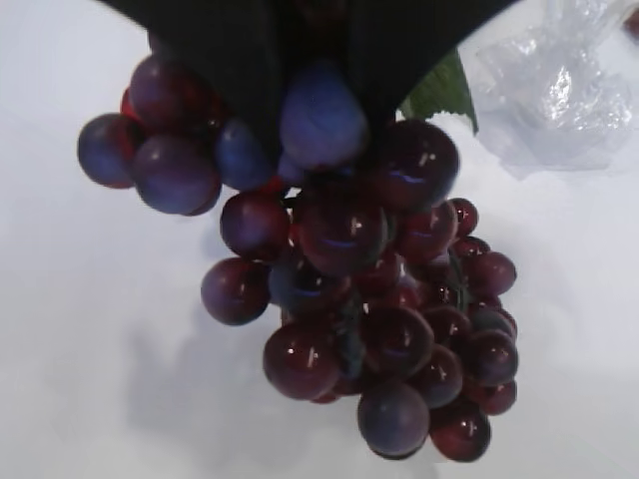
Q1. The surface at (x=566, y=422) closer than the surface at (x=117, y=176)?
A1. no

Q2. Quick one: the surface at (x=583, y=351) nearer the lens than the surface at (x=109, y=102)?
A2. yes

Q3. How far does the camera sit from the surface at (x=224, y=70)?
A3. 3.0 in

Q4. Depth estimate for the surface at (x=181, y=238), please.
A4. 10.0 in

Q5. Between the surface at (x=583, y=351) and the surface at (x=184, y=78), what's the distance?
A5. 8.1 in

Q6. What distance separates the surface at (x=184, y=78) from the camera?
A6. 4.0 in

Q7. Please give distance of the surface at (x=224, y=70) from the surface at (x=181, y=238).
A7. 7.4 in

